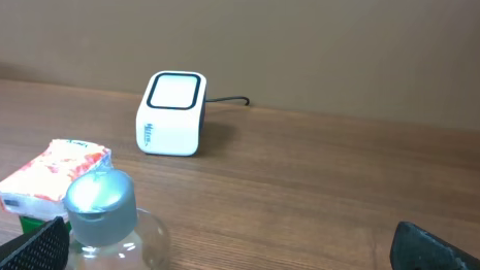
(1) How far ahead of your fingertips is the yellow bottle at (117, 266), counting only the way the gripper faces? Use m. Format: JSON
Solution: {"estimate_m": 0.05}
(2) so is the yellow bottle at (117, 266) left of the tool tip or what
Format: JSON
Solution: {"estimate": true}
